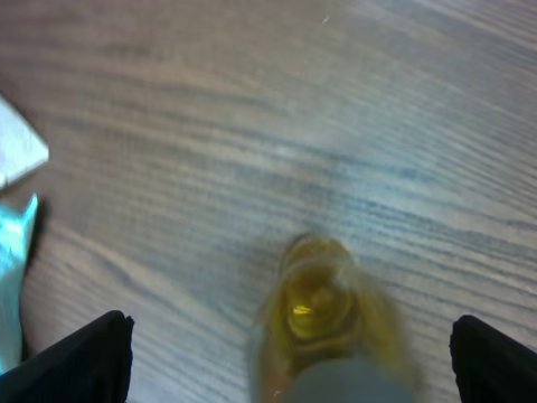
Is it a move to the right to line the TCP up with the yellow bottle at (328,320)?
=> Yes
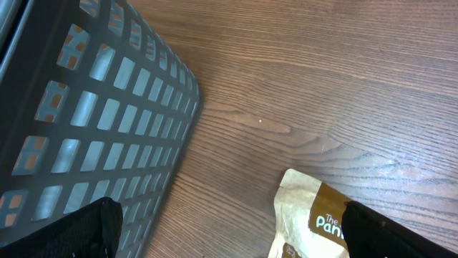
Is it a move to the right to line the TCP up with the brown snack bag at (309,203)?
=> Yes
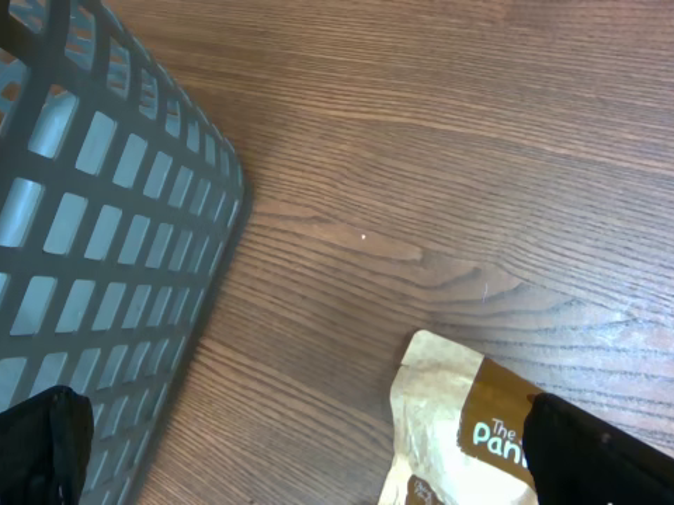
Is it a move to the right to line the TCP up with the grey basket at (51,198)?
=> No
